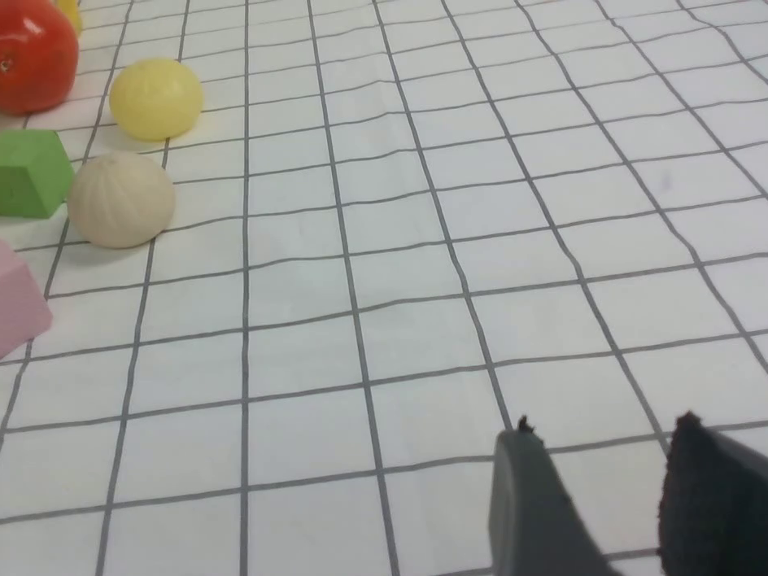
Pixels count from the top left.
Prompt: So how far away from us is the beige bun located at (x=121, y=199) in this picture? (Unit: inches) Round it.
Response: Approximately 14 inches.

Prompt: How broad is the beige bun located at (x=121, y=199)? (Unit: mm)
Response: Approximately 52 millimetres.

